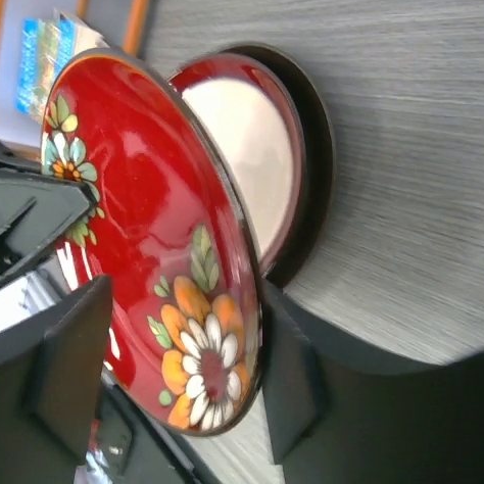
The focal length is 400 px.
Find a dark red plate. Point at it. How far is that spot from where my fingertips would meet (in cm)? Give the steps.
Where the fingertips would meet: at (178, 286), depth ≈ 14.9 cm
Dark red plate: at (167, 233), depth ≈ 15.7 cm
Forward = object depth − fingertip depth = 15.7 − 14.9 = 0.8 cm
Right of the fingertips ≈ -0.4 cm
Down from the fingertips ≈ -2.0 cm
Total distance = √(forward² + right² + down²) = √(0.8² + (-0.4)² + (-2.0)²) = 2.2 cm
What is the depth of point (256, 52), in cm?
28.8
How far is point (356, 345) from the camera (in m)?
0.082
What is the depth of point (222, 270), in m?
0.131
